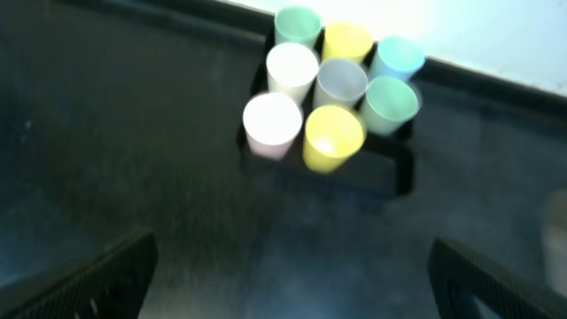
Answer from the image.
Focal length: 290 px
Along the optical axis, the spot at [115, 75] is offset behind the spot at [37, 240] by 12 cm.
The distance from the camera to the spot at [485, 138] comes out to 50 cm.
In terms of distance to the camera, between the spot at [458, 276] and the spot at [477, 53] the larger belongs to the spot at [477, 53].
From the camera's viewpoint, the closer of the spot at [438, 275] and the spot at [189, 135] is the spot at [438, 275].
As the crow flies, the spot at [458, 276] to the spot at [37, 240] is 44 cm.
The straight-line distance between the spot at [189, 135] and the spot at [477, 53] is 48 cm.
